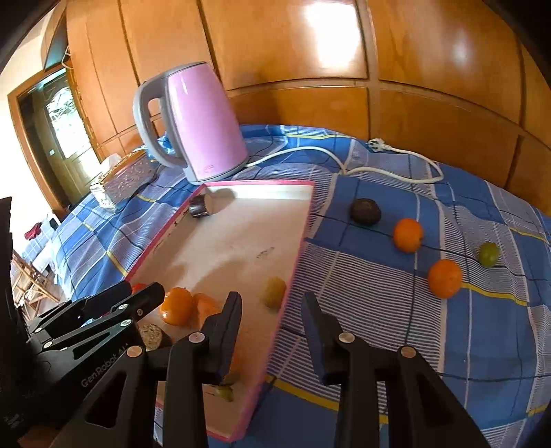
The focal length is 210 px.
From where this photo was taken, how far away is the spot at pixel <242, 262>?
~235 millimeters
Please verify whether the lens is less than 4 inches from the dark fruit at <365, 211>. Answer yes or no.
no
